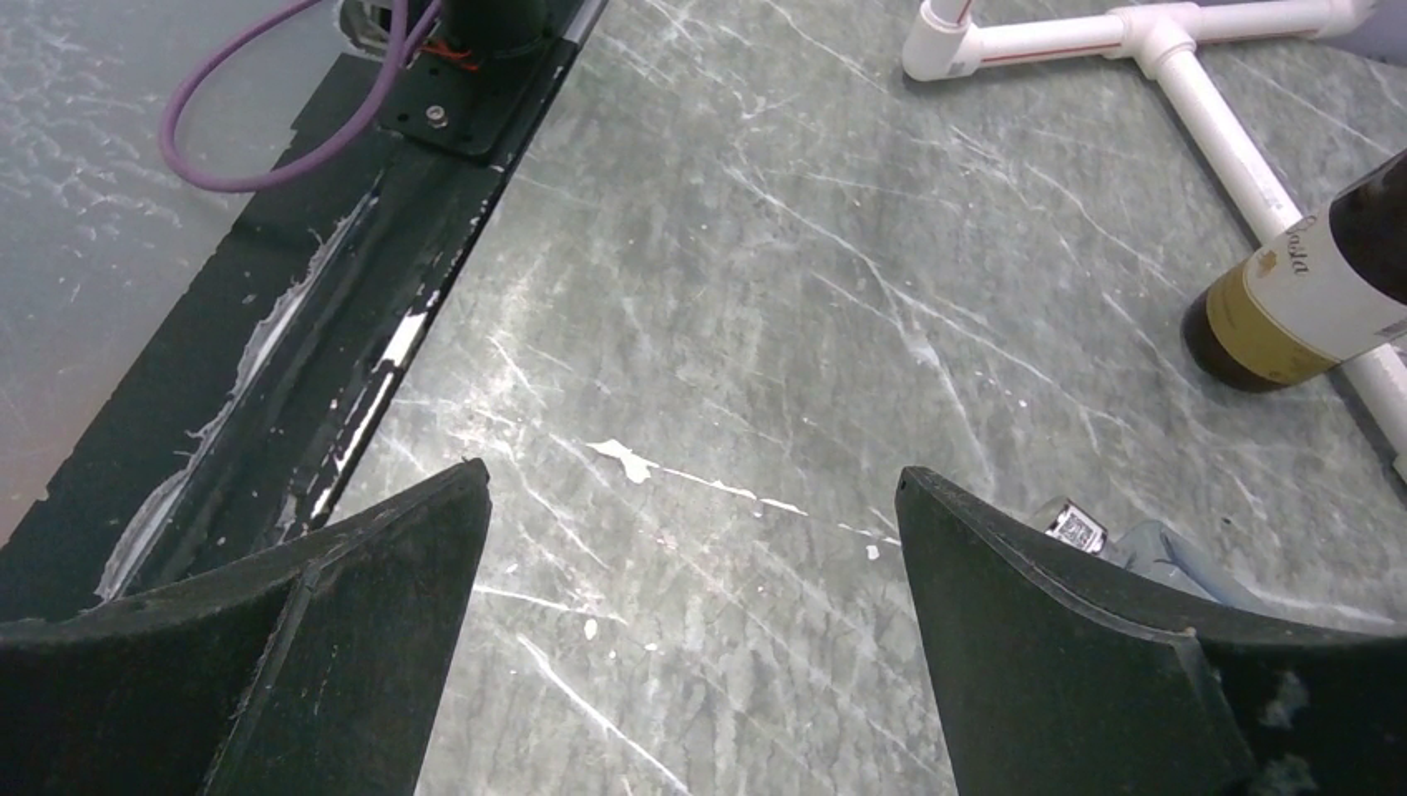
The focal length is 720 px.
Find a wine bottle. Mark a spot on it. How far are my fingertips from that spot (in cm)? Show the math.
Where the fingertips would meet: pixel (688, 485), depth: about 14.9 cm
Wine bottle: pixel (1301, 307), depth: about 36.2 cm
Forward = object depth - fingertip depth = 36.2 - 14.9 = 21.3 cm
Right of the fingertips: about 30.3 cm
Down from the fingertips: about -6.3 cm
Distance = sqrt(forward^2 + right^2 + down^2) = sqrt(21.3^2 + 30.3^2 + (-6.3)^2) = 37.6 cm
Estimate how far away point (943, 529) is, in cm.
11.9
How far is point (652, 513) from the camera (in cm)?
35.7
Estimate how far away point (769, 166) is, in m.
0.453
